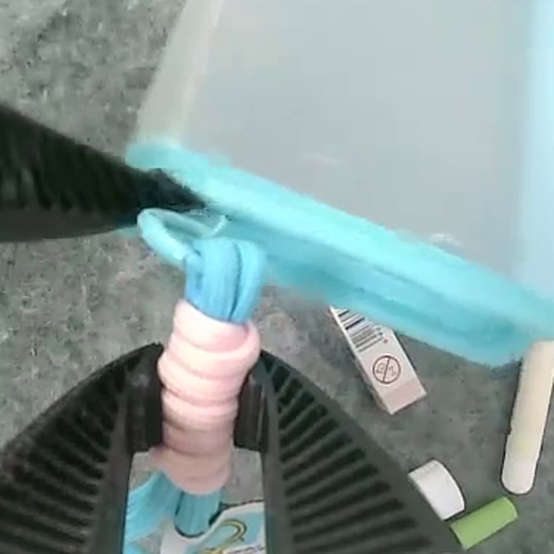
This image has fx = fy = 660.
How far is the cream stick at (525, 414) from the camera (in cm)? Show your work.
Physical size ≈ 1.4 cm
Edge pixels: (511, 412), (547, 419)
Size in pixels = √((547 − 511)² + (419 − 412)²) = 37 px
Distance = focal length × physical size ÷ size in pixels = 660 × 1.4 ÷ 37 = 25.0 cm
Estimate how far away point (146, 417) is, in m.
0.12
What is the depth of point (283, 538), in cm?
8.8
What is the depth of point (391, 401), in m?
0.24
